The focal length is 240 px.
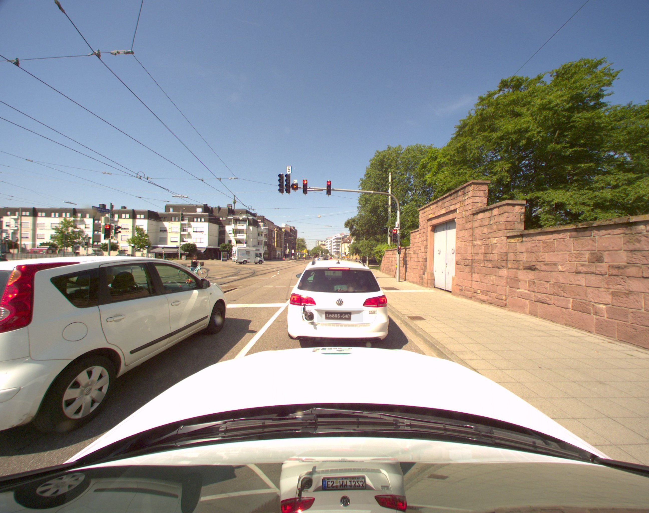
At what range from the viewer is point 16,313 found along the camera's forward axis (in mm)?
1955

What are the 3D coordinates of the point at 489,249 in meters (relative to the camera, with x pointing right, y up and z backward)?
(4.67, 0.17, -7.07)

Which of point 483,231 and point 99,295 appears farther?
point 483,231

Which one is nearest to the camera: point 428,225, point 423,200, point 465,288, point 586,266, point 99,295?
point 99,295

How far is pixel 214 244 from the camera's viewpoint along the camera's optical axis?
69368 millimetres

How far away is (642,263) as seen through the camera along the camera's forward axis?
11.9 feet

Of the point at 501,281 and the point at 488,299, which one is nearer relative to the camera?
the point at 501,281

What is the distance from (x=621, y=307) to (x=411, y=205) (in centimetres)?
1684

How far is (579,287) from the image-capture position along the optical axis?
178 inches

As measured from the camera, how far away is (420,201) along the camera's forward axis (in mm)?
22879

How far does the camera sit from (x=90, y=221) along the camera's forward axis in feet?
203

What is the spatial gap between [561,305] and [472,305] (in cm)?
211

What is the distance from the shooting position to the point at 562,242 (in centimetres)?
492

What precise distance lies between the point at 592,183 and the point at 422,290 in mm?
9686

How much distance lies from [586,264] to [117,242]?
267ft

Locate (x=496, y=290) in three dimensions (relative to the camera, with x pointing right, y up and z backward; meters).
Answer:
(4.65, -0.97, -6.75)

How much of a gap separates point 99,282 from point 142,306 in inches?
21.4

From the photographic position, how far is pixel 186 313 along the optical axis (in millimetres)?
3746

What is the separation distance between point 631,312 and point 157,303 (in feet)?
22.7

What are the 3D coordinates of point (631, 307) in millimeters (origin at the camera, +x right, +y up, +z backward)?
(4665, -803, -3748)

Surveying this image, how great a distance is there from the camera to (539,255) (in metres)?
5.40

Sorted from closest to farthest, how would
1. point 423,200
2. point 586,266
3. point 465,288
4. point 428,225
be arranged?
point 586,266 → point 465,288 → point 428,225 → point 423,200
